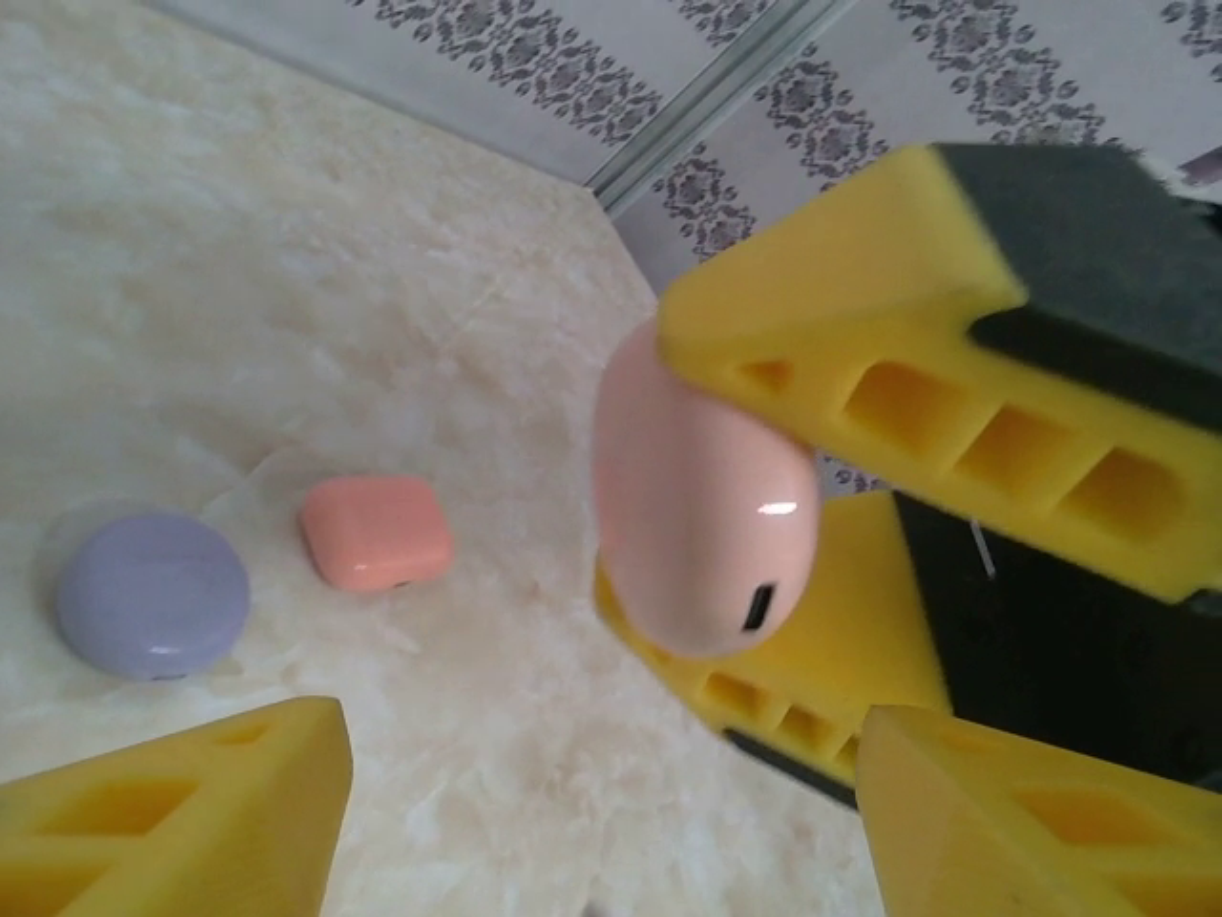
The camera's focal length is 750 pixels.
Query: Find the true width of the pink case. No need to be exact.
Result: About 36 millimetres.
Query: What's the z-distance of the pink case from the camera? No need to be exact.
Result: About 89 millimetres.
